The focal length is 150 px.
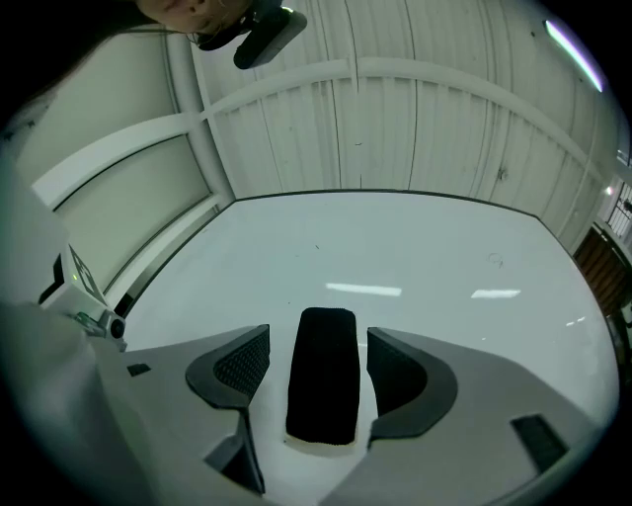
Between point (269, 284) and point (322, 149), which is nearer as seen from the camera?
point (269, 284)

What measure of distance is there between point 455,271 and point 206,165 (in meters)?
1.870

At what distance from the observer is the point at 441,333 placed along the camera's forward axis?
0.121 metres

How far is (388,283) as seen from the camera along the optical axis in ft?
0.581

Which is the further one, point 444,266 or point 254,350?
point 444,266

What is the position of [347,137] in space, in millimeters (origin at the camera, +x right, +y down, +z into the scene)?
(261, -1007, 1112)

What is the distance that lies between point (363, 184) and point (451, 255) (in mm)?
1414

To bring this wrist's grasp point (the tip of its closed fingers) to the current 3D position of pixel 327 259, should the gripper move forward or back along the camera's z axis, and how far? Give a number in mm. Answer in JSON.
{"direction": "forward", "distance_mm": 114}

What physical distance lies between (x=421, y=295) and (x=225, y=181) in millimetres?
1833

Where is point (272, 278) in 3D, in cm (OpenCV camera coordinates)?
(-6.5, 3.7, 20.7)

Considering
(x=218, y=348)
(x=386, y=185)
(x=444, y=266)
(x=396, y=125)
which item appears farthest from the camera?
(x=386, y=185)

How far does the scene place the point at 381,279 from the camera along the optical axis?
0.183 m

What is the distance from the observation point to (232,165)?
1291 millimetres

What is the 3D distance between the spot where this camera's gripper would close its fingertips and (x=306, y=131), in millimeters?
1497

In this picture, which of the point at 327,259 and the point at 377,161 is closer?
the point at 327,259

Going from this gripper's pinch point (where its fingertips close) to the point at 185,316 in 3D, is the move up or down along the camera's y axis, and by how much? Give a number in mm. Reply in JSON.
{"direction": "down", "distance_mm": 41}

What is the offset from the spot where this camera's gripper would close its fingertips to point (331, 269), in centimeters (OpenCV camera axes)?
(2.6, -2.9, 10.0)

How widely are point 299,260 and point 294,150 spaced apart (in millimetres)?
1405

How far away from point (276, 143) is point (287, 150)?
130 mm

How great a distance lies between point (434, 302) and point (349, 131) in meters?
1.440

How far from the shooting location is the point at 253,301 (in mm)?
181

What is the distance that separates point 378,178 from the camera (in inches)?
52.29

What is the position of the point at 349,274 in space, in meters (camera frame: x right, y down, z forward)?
(0.042, 0.029, 0.196)

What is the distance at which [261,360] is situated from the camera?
7.4 cm

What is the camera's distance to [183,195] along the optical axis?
3.583ft

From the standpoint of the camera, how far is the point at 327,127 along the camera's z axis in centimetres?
105.6

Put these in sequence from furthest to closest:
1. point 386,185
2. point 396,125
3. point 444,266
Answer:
point 386,185 → point 396,125 → point 444,266
